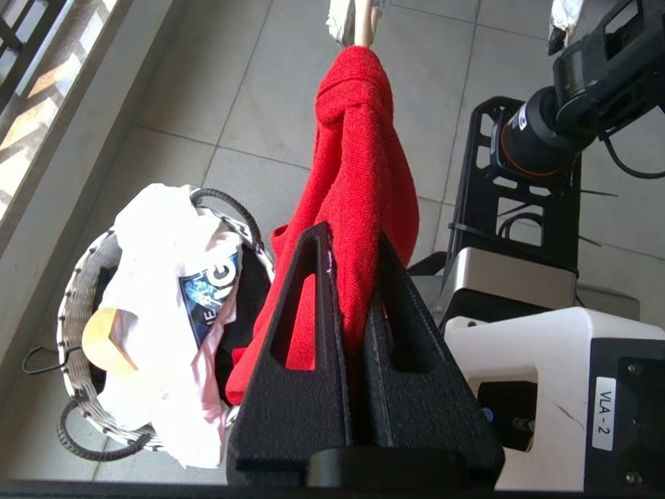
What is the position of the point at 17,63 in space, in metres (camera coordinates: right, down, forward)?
(-0.621, -0.367, 0.847)

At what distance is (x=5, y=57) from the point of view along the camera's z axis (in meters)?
0.84

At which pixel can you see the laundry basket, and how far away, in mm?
(68, 312), 704 mm

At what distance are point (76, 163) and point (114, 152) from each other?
16.1 centimetres

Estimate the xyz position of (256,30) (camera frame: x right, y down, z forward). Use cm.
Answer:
(-23.2, -66.2, 135.8)

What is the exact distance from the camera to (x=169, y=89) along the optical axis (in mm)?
1267

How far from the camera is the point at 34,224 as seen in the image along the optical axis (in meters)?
0.90

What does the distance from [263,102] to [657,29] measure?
1.03m

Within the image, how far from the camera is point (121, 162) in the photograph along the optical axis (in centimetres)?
118.0

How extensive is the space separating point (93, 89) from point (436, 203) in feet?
2.88

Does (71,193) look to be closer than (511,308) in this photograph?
No

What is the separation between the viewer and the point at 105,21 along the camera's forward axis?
3.214 feet

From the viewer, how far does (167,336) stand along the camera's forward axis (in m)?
0.69

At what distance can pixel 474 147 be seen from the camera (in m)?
0.61

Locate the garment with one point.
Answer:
(364, 139)

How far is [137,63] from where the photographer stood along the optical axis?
115.3 centimetres

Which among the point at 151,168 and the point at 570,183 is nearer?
the point at 570,183

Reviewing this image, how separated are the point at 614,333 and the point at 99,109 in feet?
3.66

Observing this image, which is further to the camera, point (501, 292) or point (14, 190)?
point (14, 190)
